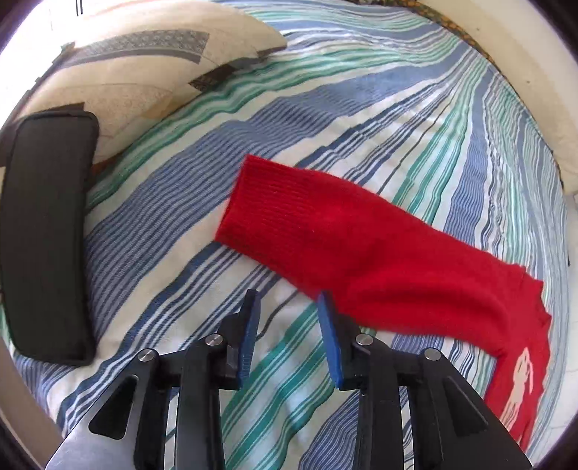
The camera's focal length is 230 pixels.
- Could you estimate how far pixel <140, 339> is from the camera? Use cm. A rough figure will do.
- 9 cm.
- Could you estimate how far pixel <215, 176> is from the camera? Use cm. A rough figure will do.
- 13 cm.
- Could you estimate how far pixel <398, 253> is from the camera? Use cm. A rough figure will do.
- 13 cm.
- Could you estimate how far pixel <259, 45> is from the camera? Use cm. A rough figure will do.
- 16 cm.
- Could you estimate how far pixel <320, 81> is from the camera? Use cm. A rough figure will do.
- 20 cm.
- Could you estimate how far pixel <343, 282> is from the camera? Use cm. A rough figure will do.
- 12 cm.
